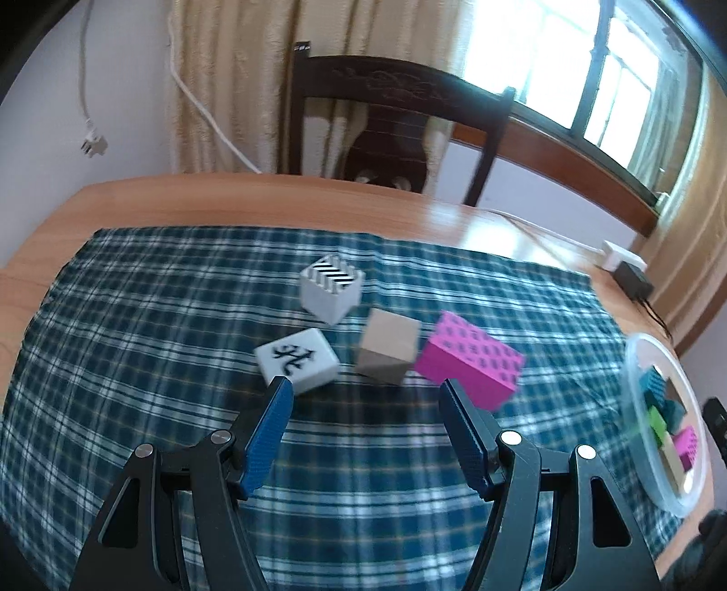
Order the spot at pixel (502, 345) and the spot at pixel (485, 227) by distance to the camera: which is closest?
The spot at pixel (502, 345).
Camera-to-spot at pixel (552, 117) range?
About 57.1 centimeters.
Camera-wise, the spot at pixel (299, 161) or the spot at pixel (425, 243), which is closer?
The spot at pixel (425, 243).
How far does the spot at pixel (580, 217) lie from the point of view of this shot?
About 65.9 centimeters.
What's the distance from my viewpoint to the spot at pixel (216, 112)?
About 48.6 centimeters.
